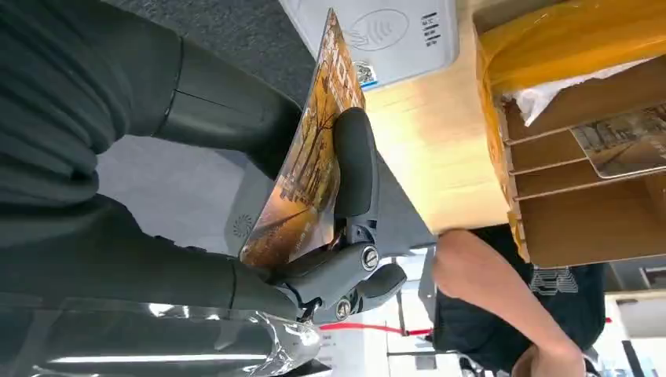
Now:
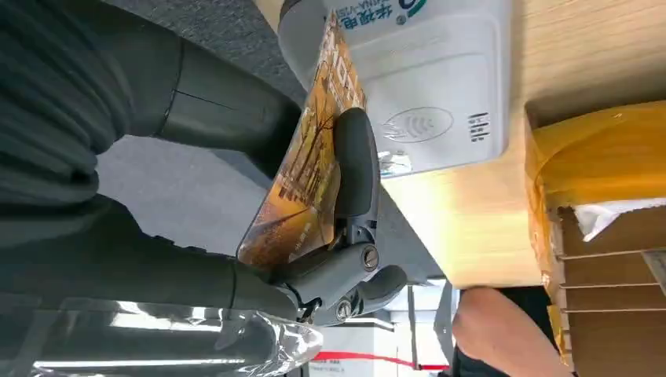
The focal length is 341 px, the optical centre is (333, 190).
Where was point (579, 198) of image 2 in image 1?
[517, 84]
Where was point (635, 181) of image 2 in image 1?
[560, 63]
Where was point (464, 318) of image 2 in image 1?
[442, 260]
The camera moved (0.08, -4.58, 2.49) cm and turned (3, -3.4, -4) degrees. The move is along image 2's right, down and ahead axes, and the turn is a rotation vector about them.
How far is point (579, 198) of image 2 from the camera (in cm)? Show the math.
Match in image 1: (517, 84)
Lens distortion: small
With the camera's turn undone = (517, 84) rotated by (-3, 3.4, 4) degrees = (548, 114)
Shift in y = 114 - 198 = -84 px
Pixels from centre = 114 - 190 = -76 px
Depth = (focal length * move down - pixels from centre * move ahead) / shift = (341 * (-4.58) - (-76) * 2.49) / (-84) = (-1561.78 - (-189.24)) / (-84) = -1372.54 / (-84) = 16.3 cm
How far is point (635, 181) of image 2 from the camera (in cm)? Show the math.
Match in image 1: (560, 63)
Lens distortion: small
With the camera's turn undone = (560, 63) rotated by (-3, 3.4, 4) degrees = (594, 95)
Shift in y = 95 - 181 = -86 px
Pixels from centre = 95 - 190 = -95 px
Depth = (focal length * move down - pixels from centre * move ahead) / shift = (341 * (-4.58) - (-95) * 2.49) / (-86) = (-1561.78 - (-236.55)) / (-86) = -1325.23 / (-86) = 15.4 cm
